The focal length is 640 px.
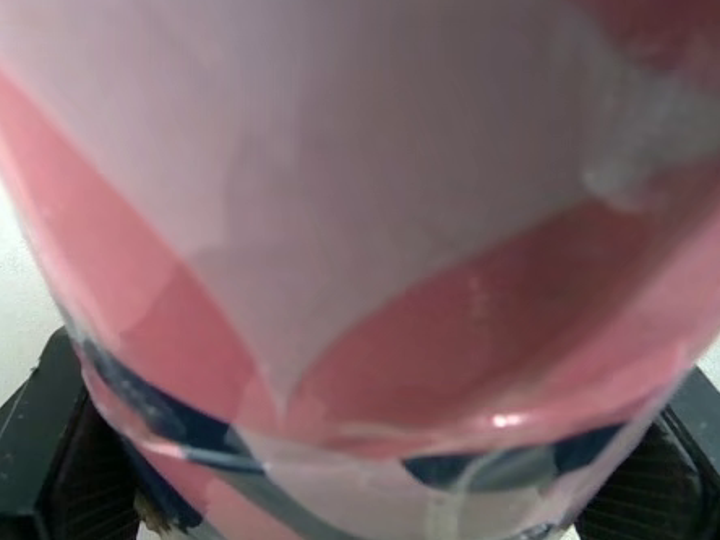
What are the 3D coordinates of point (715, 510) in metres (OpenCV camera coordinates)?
(0.034, 0.023, 0.065)

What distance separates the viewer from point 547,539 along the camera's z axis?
0.246 feet

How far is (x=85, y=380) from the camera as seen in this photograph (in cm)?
6.8

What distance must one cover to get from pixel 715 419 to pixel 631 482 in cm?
1.1

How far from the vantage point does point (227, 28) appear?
5.9 centimetres

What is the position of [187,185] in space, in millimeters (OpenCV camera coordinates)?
(-17, -8, 60)

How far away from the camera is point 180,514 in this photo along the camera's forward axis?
6.5cm

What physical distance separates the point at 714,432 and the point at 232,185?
0.06m

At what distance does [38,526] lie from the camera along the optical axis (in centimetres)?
5.9

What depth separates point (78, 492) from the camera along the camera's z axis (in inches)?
2.49

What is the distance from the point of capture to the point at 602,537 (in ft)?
0.26

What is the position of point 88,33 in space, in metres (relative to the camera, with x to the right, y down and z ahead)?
(-0.027, -0.024, 0.061)

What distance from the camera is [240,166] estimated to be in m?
0.06

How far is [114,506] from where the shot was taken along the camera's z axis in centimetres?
7.1
